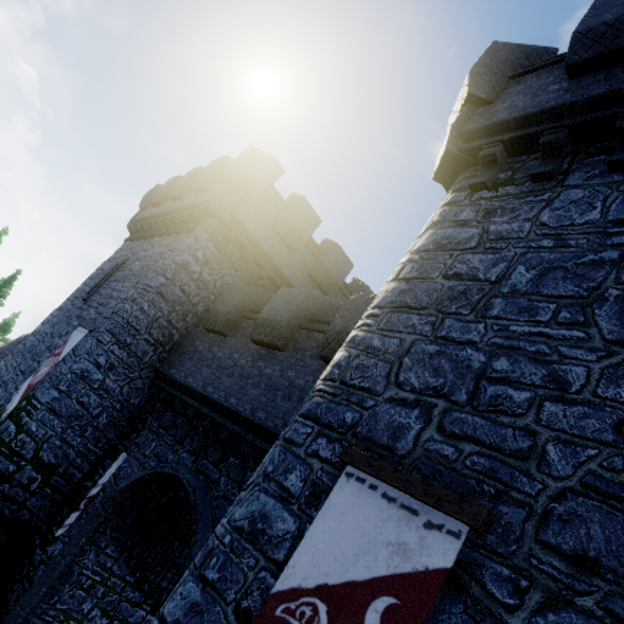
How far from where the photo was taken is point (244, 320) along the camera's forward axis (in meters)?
14.6

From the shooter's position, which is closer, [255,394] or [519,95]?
[519,95]

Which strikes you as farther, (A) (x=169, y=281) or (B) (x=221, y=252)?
(B) (x=221, y=252)

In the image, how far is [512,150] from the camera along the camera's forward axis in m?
8.09

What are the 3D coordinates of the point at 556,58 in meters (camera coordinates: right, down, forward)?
(4.40, -4.64, 8.59)

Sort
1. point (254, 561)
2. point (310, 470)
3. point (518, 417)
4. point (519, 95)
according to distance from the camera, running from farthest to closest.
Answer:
point (519, 95)
point (310, 470)
point (254, 561)
point (518, 417)

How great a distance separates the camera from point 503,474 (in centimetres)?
463

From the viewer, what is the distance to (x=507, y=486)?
4.54 m

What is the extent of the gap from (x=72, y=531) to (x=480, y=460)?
12370 mm

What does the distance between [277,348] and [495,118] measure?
23.3ft

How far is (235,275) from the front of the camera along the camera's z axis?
17444 mm

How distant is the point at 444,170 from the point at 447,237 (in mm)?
2168

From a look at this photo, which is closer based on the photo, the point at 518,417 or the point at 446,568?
the point at 446,568

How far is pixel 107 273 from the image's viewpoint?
20.0 metres

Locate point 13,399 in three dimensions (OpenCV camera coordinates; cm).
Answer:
(-1011, 297, 1481)

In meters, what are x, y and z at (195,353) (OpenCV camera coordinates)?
(-3.86, 1.33, 14.88)

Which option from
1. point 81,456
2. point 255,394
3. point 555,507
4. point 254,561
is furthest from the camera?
point 81,456

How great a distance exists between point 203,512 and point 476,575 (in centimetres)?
740

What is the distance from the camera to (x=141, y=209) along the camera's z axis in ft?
80.2

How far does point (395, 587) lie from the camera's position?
4.37m

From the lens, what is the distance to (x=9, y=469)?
43.1 feet

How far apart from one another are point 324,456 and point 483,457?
74.3 inches

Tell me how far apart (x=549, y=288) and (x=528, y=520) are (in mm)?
2737
